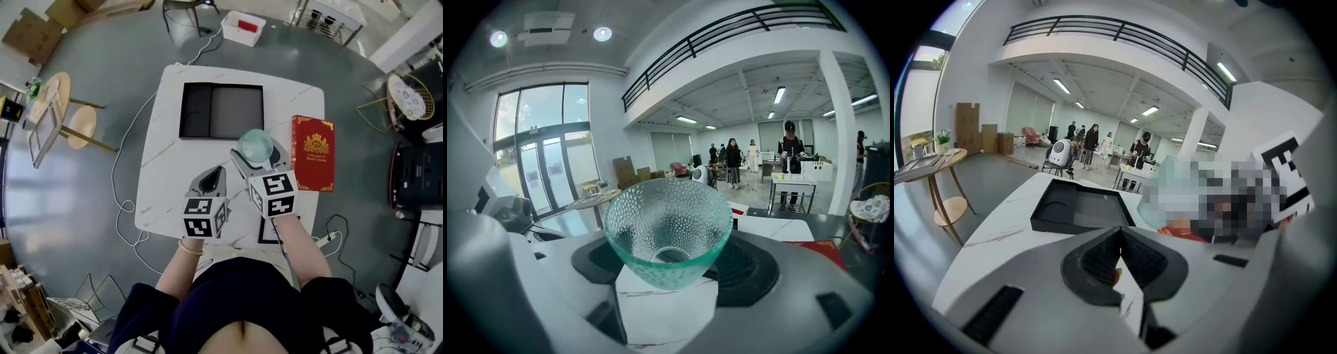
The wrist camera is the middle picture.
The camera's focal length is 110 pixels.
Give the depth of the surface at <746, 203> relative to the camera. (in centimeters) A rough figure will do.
205 cm
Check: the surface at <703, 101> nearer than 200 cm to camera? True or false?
false
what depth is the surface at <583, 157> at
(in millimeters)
2959 mm
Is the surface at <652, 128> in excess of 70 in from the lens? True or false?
true
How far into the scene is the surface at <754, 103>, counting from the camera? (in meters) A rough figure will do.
2.72 m
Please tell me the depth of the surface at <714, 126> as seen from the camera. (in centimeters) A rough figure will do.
539 cm
